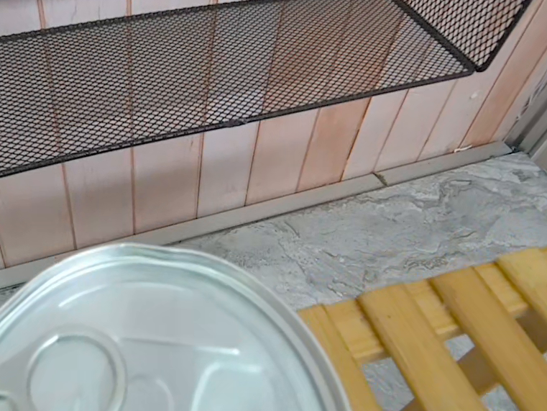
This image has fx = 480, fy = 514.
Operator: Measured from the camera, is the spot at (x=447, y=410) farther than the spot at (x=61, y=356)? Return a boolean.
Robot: true
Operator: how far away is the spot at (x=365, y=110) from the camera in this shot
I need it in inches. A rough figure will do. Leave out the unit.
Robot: 22
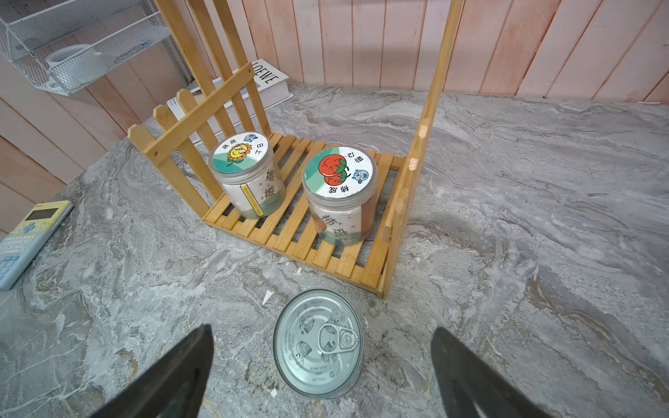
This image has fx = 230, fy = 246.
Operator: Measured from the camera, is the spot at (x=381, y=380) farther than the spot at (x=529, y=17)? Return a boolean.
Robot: false
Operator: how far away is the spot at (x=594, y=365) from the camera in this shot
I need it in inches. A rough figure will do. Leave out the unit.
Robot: 9
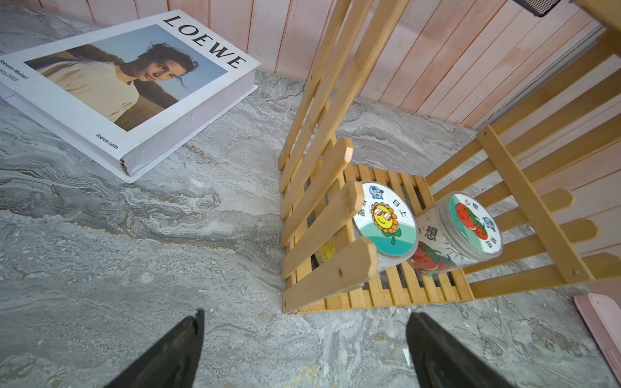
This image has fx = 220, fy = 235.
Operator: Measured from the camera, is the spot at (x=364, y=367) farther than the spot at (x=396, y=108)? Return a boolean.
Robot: false
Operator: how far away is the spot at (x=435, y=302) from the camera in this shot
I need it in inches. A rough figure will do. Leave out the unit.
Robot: 11
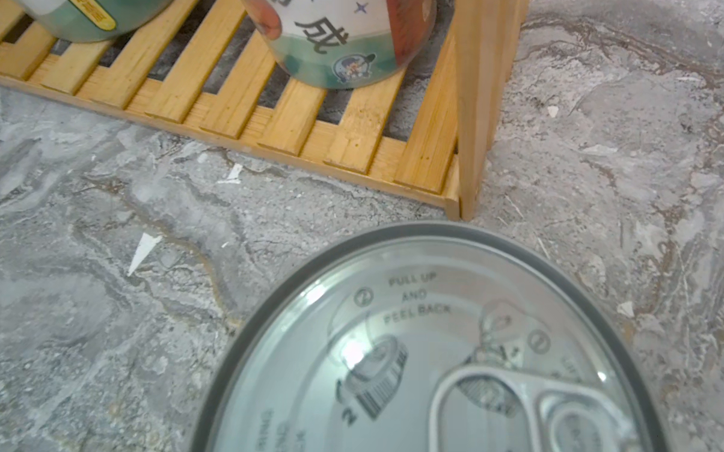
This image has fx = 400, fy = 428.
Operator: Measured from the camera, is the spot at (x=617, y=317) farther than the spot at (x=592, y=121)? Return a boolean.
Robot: false
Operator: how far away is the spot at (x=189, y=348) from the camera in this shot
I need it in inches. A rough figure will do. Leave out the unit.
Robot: 7
